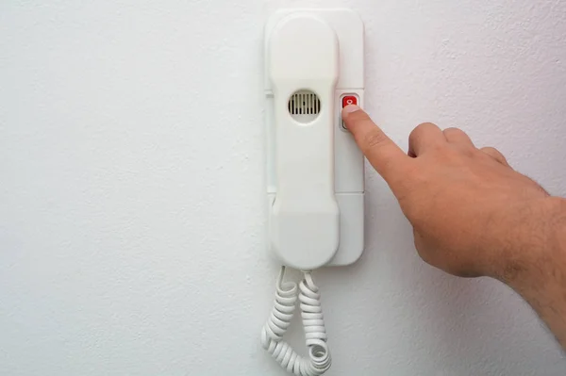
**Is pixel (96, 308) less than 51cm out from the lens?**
no

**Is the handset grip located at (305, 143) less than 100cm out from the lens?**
yes

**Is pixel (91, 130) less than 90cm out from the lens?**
yes

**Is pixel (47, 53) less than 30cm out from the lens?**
no

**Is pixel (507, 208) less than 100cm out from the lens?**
yes

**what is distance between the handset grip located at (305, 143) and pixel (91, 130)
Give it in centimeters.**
Looks like 18.8cm.

